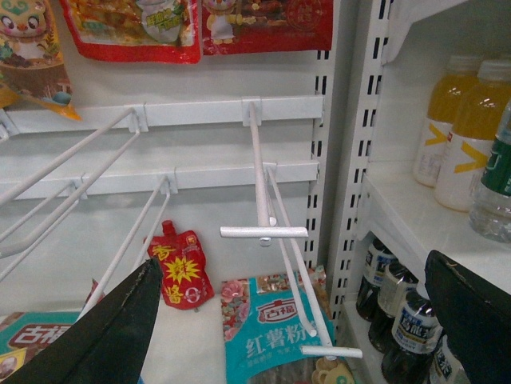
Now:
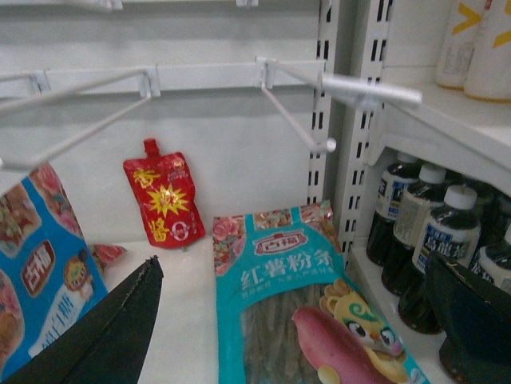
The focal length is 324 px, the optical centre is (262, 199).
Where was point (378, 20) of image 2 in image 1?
[364, 125]
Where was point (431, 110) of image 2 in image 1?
[403, 223]
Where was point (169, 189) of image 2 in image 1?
[183, 260]
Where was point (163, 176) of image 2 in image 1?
[178, 250]
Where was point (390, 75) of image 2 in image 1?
[375, 167]
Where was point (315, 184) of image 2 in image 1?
[311, 250]
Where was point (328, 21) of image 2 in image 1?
[321, 126]
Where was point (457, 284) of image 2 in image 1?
on the gripper
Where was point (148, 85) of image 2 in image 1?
[168, 185]
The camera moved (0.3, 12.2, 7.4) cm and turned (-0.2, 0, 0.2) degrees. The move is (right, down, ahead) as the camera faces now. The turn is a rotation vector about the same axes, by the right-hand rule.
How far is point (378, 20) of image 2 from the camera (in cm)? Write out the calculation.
Same point in image 1: (364, 125)
Lens distortion: small
Without the rotation = (364, 125) rotated by (0.2, 0, -0.2) degrees = (364, 123)
Shift in y = 123 - 20 = 103 px
Pixels from centre = 123 - 199 = -76 px
Depth = (focal length · move down - pixels from centre · move ahead) / shift = (324 · 12.2 - (-76) · 7.4) / 103 = (3952.8 - (-562.4)) / 103 = 4515.2 / 103 = 43.8 cm
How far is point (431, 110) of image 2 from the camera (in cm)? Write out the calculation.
Same point in image 1: (403, 223)
Lens distortion: small
Without the rotation = (403, 223) rotated by (0.2, 0, -0.2) degrees = (403, 221)
Shift in y = 221 - 110 = 111 px
Pixels from centre = 221 - 199 = 22 px
Depth = (focal length · move down - pixels from centre · move ahead) / shift = (324 · 12.2 - 22 · 7.4) / 111 = (3952.8 - 162.8) / 111 = 3790 / 111 = 34.1 cm
